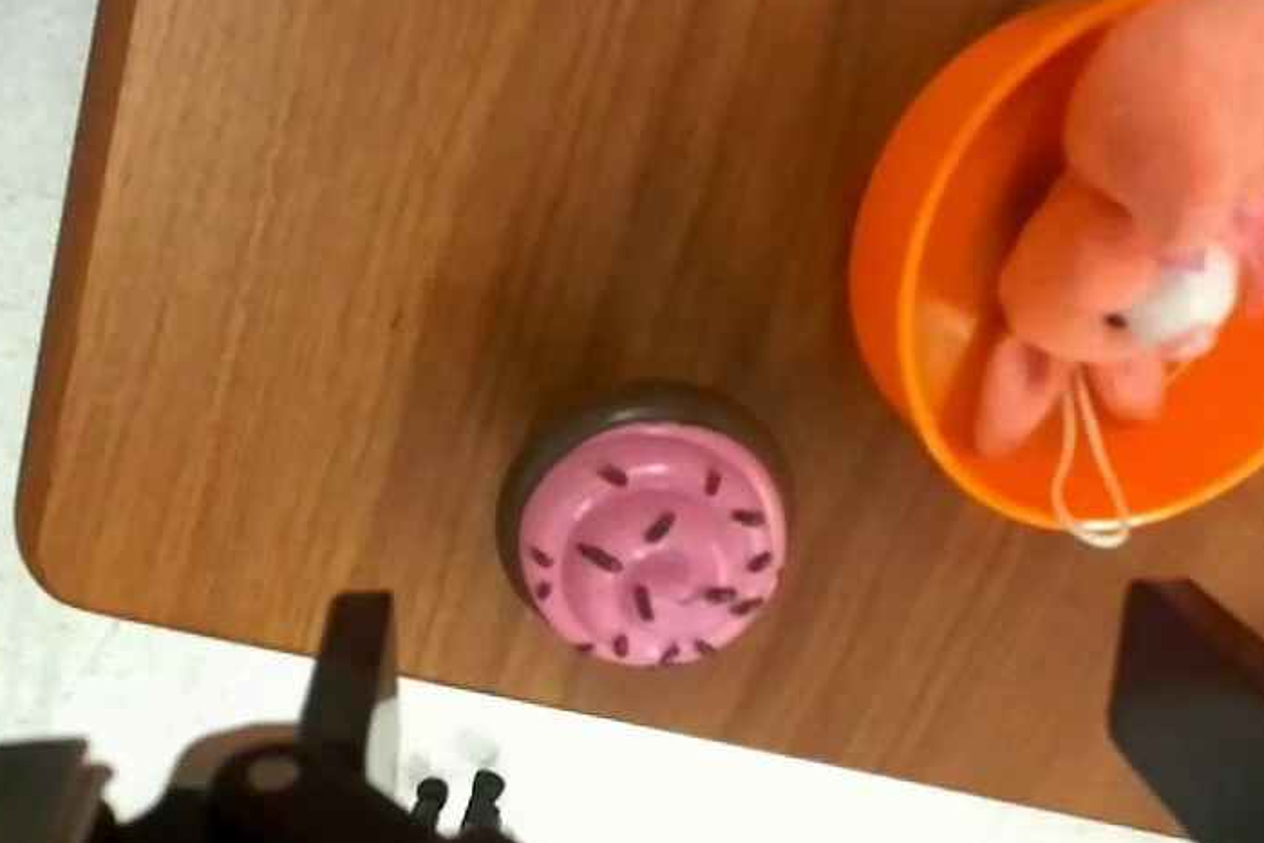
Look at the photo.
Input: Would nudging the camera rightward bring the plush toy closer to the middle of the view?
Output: yes
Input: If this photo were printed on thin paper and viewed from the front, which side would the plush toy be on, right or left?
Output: right
